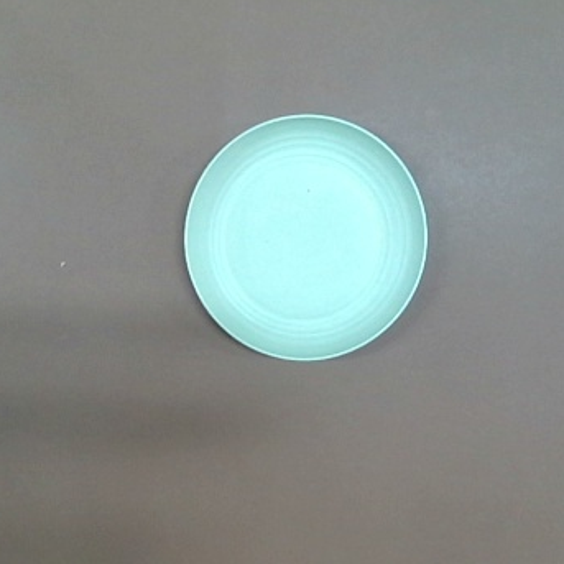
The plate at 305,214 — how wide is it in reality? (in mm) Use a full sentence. The width across the plate at 305,214 works out to 226 mm.
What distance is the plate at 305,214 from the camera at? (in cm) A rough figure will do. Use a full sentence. The estimated depth of the plate at 305,214 from the camera is 60 cm.
